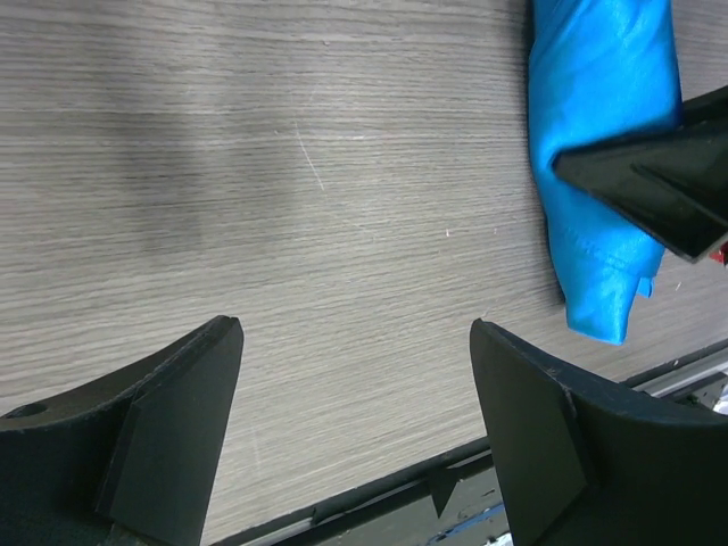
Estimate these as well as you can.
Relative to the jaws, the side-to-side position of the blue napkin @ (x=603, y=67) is 10.9 cm to the right.
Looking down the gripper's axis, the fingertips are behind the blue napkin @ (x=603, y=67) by 11.1 cm.
